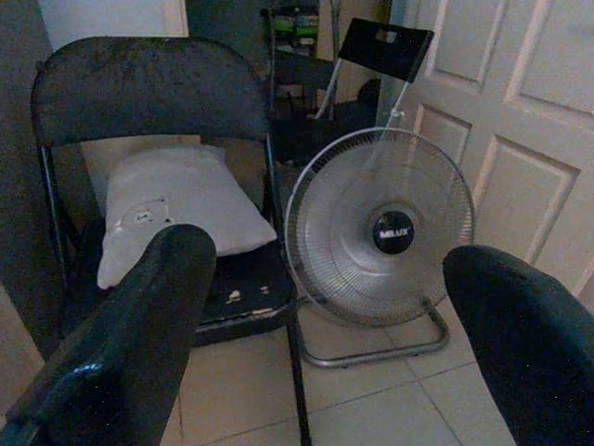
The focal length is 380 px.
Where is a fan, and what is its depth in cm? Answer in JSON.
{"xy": [380, 208], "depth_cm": 80.2}
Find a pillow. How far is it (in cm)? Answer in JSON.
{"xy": [160, 188], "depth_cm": 65.9}
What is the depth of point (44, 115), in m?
0.642
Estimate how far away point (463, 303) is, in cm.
9.5
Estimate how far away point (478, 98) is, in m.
0.970
